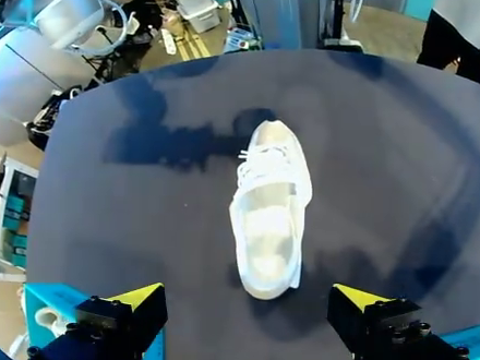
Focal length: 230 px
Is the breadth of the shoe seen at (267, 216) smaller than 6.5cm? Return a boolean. false
